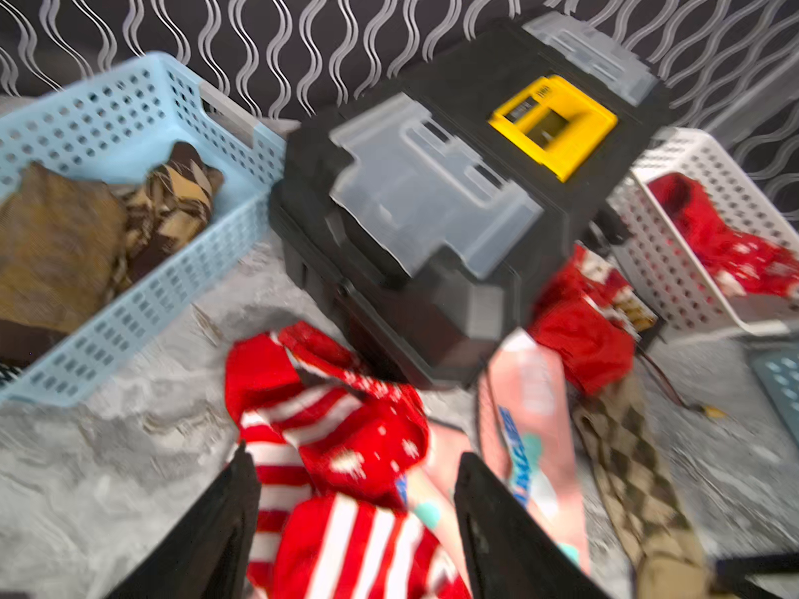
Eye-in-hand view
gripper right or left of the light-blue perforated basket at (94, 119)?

Right

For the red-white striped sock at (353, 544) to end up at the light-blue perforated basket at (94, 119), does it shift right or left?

Left

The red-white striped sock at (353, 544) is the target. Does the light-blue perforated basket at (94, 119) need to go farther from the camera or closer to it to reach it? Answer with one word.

Closer

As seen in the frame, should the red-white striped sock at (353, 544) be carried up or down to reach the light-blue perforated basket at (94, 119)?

Up

